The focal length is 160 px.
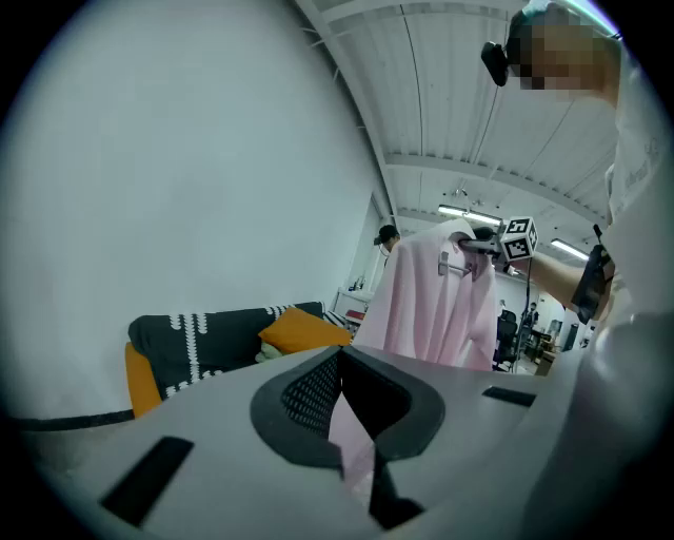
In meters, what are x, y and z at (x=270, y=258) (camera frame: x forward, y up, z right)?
(0.957, 0.067, -0.438)

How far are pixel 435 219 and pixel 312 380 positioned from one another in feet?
13.256

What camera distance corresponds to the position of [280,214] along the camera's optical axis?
93.9 cm

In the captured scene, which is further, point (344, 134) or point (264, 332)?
point (344, 134)

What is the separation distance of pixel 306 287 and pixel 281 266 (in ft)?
1.351

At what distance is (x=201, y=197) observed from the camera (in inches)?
19.94

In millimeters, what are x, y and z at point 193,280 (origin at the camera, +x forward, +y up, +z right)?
(558, -47, -647)

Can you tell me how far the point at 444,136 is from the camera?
1229mm

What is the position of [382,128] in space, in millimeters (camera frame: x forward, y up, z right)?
(1413, 1597, 489)

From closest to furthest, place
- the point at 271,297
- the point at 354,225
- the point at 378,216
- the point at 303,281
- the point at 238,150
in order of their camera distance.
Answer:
the point at 238,150
the point at 271,297
the point at 303,281
the point at 354,225
the point at 378,216

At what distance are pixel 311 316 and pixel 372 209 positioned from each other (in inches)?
102.05

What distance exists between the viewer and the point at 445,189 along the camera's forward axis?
7.143 feet

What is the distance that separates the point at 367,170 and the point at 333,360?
2.308 m

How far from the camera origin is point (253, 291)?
891 mm

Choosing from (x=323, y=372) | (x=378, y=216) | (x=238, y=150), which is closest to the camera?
(x=323, y=372)

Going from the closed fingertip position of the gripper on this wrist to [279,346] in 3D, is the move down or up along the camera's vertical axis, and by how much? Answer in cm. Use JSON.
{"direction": "down", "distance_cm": 38.8}

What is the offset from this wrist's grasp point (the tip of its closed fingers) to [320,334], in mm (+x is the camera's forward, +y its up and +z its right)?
(826, -351, -124)

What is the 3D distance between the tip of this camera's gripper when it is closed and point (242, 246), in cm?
85.3

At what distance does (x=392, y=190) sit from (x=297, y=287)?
237.8 centimetres

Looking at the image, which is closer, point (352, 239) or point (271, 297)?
point (271, 297)

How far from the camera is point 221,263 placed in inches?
26.58

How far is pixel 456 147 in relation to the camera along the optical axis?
4.254 feet

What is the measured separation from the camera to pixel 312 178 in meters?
1.097

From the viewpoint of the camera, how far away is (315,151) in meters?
1.021

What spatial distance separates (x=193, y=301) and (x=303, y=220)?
873 millimetres

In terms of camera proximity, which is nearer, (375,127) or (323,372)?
(323,372)

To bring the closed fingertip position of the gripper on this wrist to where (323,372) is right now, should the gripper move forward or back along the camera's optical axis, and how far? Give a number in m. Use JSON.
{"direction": "back", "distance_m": 0.027}
